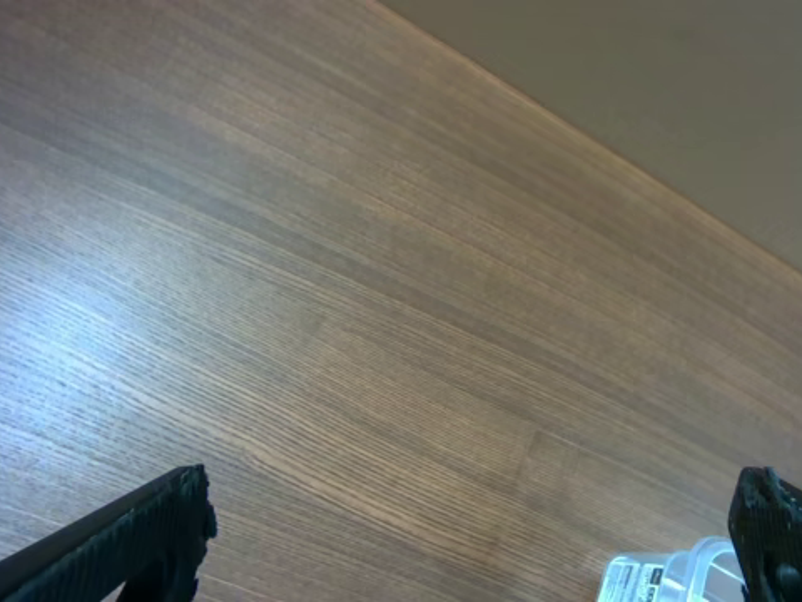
[INFO] Tool tip up/down in camera frame to the container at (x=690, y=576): down
[INFO] TCP approach distance the container: 11.8 centimetres
[INFO] the container lateral offset relative to the gripper: 11.3 centimetres right
